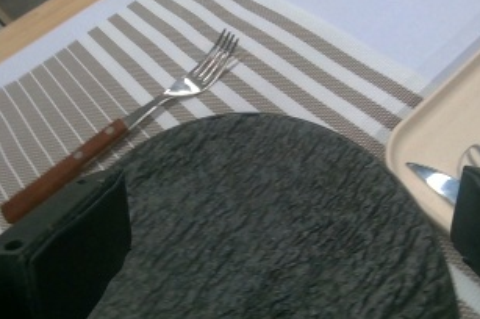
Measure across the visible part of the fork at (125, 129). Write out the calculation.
Physical size ≈ 20.8 cm
Edge pixels: (9, 221), (236, 43)
Size in pixels = √((236 - 9)² + (221 - 43)²) = 288 px
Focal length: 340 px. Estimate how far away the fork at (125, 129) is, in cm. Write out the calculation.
Depth = focal length × physical size / size in pixels = 340 × 20.8 / 288 = 24.6 cm
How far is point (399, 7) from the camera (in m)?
0.269
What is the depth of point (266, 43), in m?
0.272
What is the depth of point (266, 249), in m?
0.183
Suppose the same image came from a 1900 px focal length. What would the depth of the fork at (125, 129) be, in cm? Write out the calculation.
Depth = focal length × physical size / size in pixels = 1900 × 20.8 / 288 = 137.2 cm
